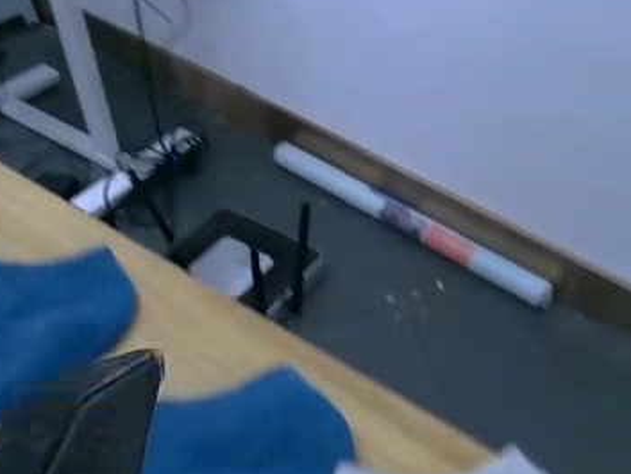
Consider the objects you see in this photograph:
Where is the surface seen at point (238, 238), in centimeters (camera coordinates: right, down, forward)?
(-12.8, 0.4, 117.0)

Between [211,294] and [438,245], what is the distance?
91.4 centimetres

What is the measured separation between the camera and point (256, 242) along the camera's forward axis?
46.15 inches

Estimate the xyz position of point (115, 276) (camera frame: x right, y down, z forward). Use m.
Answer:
(-0.088, 0.017, 0.308)

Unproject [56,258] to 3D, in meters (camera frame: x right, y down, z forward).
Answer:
(-0.121, 0.010, 0.329)

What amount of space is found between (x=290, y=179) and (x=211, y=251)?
0.272 m

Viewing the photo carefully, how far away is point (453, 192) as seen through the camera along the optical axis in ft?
3.948

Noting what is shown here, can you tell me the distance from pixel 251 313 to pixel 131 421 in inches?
8.13

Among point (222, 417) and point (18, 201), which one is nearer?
point (222, 417)

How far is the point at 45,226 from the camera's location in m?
0.343

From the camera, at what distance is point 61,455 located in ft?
0.228

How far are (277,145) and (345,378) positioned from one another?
47.04 inches

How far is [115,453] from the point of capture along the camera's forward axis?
8.4 cm

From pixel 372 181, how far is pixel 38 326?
3.421 ft

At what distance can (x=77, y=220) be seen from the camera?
1.134 feet

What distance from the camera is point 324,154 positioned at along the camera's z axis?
136.1 cm

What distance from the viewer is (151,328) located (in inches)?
11.59

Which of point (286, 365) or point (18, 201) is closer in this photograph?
point (286, 365)

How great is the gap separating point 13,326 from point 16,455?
24.6 cm

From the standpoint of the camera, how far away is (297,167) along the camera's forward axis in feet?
4.380
